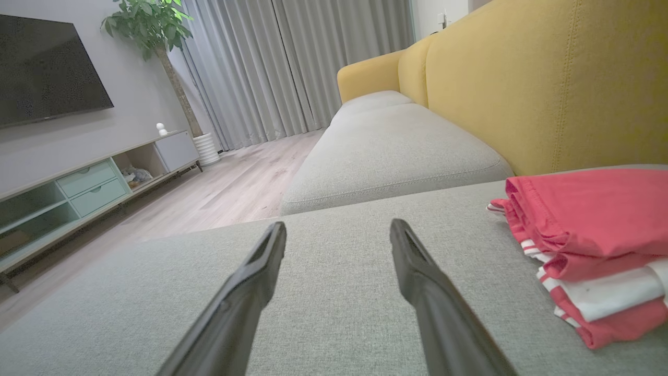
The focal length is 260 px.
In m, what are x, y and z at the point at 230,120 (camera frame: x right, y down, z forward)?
(-1.508, -1.273, 3.715)

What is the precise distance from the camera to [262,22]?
3.14 meters

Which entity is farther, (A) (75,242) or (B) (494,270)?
(A) (75,242)

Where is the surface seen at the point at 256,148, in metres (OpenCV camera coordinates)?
(-1.047, -0.808, 3.455)

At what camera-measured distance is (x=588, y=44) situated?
1.235ft

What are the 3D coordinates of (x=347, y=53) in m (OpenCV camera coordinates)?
(0.162, -1.960, 3.216)

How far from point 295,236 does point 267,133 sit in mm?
3689

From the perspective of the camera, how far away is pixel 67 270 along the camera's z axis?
141.8 cm

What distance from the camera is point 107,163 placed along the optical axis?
1.92 meters

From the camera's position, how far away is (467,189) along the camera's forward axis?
399 mm

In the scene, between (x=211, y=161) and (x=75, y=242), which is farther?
(x=211, y=161)

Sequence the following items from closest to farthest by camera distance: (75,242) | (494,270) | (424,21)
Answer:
(494,270) < (75,242) < (424,21)

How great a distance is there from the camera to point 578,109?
42.1 centimetres

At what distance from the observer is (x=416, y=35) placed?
2.84 m

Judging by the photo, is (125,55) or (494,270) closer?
(494,270)

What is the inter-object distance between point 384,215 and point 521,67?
44.2 centimetres

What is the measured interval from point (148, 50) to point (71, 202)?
2024 millimetres

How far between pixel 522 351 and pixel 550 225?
101 millimetres

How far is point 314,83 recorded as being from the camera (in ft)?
11.18

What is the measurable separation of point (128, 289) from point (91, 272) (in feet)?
0.65

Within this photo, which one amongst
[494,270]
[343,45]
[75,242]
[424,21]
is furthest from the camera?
[343,45]

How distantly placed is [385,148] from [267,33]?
11.017 ft

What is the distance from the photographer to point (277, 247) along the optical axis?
0.10m
